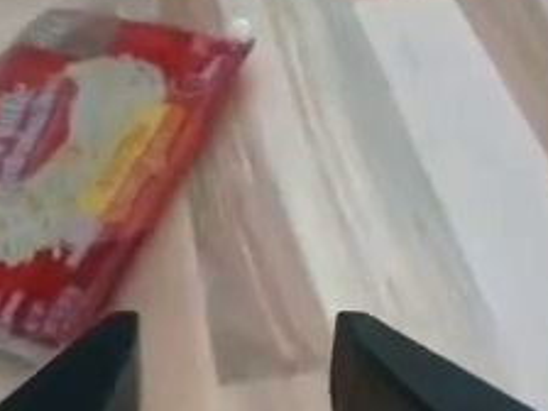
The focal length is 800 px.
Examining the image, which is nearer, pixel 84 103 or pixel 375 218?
pixel 375 218

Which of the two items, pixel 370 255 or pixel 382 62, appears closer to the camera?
pixel 370 255

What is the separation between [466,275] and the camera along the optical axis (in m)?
0.269

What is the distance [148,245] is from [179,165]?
0.116 ft

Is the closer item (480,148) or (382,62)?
(480,148)

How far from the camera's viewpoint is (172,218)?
0.288m

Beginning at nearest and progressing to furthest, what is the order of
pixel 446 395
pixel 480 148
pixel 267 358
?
pixel 446 395
pixel 267 358
pixel 480 148

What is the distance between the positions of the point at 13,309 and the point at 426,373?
0.648 feet

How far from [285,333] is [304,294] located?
16mm

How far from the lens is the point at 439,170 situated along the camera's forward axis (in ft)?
0.984

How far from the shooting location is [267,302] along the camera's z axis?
0.263 meters

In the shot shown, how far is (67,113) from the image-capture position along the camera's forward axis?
315 millimetres

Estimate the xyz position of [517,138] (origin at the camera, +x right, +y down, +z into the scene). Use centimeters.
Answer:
(8.9, -2.5, 31.0)

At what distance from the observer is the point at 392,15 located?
1.188 ft

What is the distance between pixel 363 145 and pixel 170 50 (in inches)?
3.70

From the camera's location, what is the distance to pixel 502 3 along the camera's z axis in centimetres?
36.5

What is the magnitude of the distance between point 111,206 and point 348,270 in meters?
0.087

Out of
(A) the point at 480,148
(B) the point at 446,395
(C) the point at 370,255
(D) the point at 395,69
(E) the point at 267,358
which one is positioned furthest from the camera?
(D) the point at 395,69

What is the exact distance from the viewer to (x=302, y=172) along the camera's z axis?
0.301m

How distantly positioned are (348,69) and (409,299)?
11.7 centimetres

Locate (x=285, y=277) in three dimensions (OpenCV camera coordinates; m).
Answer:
(0.003, 0.024, 0.270)

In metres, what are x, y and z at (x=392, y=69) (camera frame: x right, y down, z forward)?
(0.048, -0.056, 0.338)

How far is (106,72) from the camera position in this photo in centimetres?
33.1
